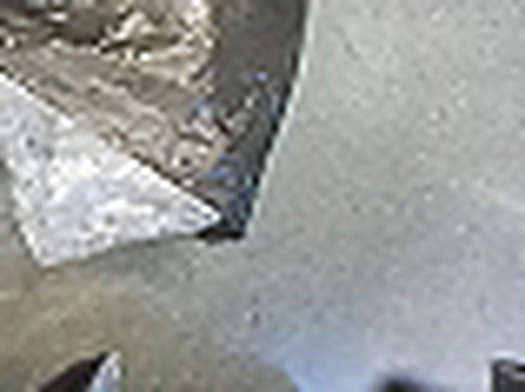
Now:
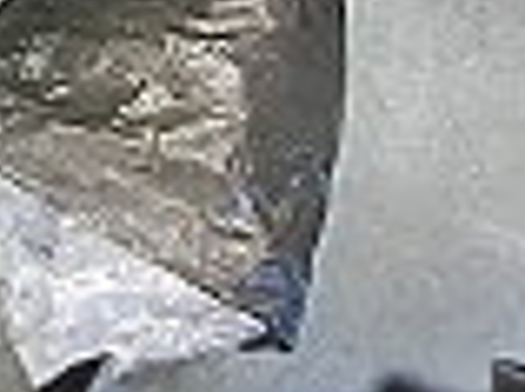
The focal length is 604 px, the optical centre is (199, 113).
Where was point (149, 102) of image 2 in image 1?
[131, 28]
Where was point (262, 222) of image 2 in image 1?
[220, 130]
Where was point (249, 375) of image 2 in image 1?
[216, 272]
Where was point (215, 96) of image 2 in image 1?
[186, 26]
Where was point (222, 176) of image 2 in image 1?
[186, 90]
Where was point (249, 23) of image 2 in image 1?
out of view
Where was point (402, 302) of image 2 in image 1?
[357, 224]
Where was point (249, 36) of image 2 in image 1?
out of view
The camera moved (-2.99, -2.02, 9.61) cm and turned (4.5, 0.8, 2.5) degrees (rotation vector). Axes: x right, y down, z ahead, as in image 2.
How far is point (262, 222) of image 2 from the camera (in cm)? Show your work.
In image 1: (220, 130)
Lens distortion: small
With the camera's turn undone = (220, 130) rotated by (-4.5, -0.8, -2.5) degrees = (213, 177)
Disparity in x = 213 - 262 = -49 px
Pixels from centre = 213 - 199 = 14 px
Depth = (focal length * move right - pixels from centre * move ahead) / disparity = (604 * (-2.99) - 14 * 9.61) / (-49) = (-1805.96 - 134.54) / (-49) = -1940.5 / (-49) = 39.6 cm
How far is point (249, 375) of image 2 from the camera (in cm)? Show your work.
In image 1: (216, 272)
Lens distortion: small
With the camera's turn undone = (216, 272) rotated by (-4.5, -0.8, -2.5) degrees = (216, 323)
Disparity in y = 323 - 375 = -52 px
Pixels from centre = 323 - 113 = 210 px
Depth = (focal length * move down - pixels from centre * move ahead) / disparity = (604 * (-2.02) - 210 * 9.61) / (-52) = (-1220.08 - 2018.1) / (-52) = -3238.18 / (-52) = 62.3 cm
